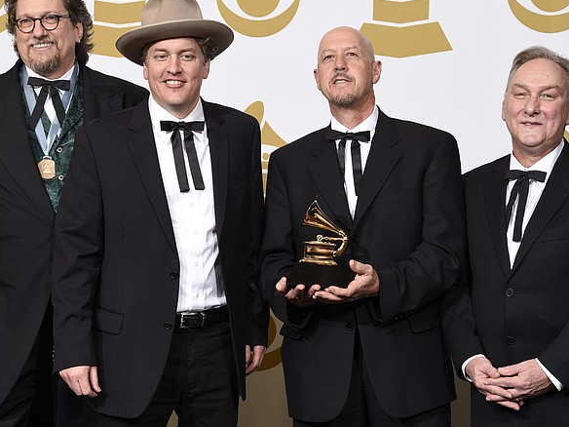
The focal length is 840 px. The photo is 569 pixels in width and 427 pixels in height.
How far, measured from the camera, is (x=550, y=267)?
253 cm

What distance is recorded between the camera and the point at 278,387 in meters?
3.82

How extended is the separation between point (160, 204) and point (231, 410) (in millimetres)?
694

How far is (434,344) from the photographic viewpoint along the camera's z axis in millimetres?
2656

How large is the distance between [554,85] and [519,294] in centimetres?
65

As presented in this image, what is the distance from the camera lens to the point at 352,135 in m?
2.68

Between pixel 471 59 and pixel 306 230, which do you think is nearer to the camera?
pixel 306 230

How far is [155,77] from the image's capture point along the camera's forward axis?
261cm

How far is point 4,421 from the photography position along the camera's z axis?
2.76m

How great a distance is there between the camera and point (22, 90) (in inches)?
113

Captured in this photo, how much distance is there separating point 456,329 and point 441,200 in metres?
0.40

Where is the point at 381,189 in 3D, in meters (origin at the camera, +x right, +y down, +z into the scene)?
(0.30, -0.07, 2.63)

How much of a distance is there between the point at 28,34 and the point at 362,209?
1.26 m

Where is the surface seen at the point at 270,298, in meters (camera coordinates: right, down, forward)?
(-0.04, 0.27, 2.63)

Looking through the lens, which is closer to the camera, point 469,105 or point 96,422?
point 96,422

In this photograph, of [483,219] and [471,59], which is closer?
[483,219]

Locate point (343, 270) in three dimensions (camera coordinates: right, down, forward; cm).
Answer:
(17, 16, 244)

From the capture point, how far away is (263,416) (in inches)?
151

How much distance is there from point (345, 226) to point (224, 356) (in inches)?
21.5

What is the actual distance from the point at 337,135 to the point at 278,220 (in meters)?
0.33

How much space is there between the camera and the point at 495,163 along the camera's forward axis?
2.77 metres
